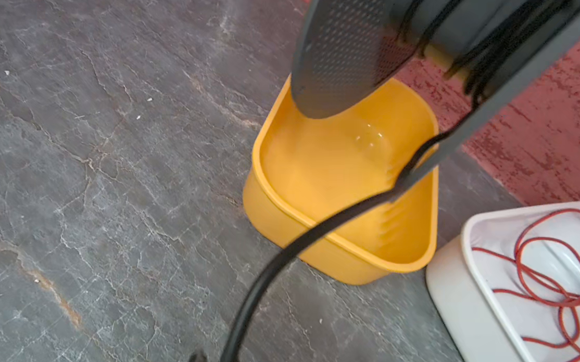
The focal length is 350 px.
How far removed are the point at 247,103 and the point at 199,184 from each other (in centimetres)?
13.4

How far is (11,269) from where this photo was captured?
0.22m

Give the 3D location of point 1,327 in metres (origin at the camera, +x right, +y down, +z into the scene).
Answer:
(-0.189, 0.092, 0.196)

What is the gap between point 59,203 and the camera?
10.04 inches

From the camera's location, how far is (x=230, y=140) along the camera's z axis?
0.38 metres

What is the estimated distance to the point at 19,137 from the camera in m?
0.27

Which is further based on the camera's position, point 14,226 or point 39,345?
point 14,226

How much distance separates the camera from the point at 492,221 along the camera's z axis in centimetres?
38.1

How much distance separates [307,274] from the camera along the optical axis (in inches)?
12.96

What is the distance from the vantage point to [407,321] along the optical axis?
35.1 cm

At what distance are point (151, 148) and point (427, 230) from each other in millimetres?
254

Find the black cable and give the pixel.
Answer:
(257, 286)

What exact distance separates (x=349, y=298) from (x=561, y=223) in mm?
257

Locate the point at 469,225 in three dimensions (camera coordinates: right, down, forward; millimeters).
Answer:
(147, 35, 352)

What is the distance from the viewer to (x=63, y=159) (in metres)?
0.28

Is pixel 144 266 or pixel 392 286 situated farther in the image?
pixel 392 286

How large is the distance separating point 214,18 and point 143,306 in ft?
1.30

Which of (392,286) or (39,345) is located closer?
(39,345)
